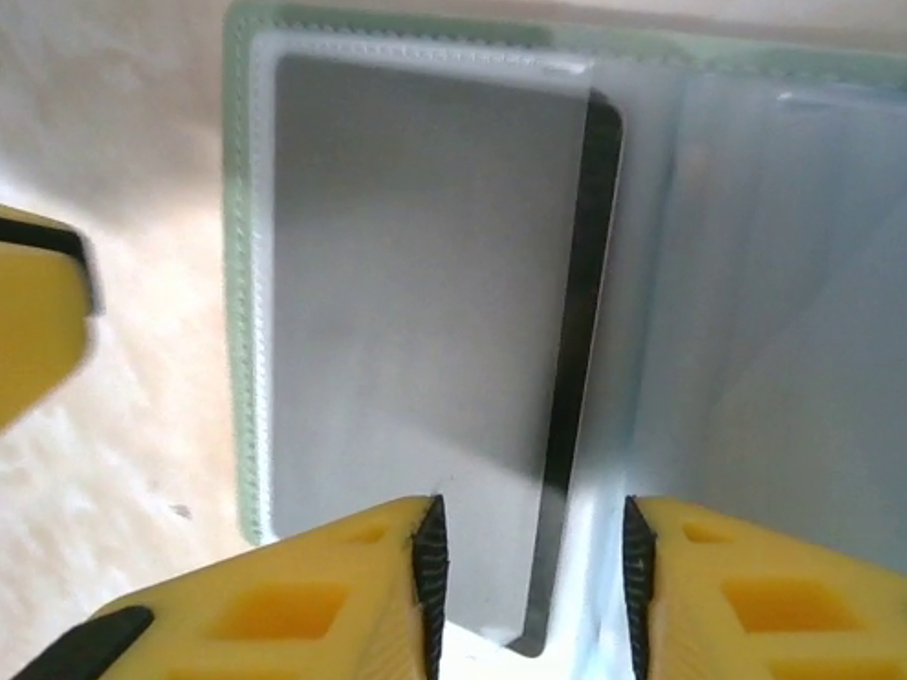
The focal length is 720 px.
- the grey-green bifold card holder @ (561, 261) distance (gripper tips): 3.7 cm
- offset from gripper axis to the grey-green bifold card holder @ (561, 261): 0.4 cm right; 2.7 cm up
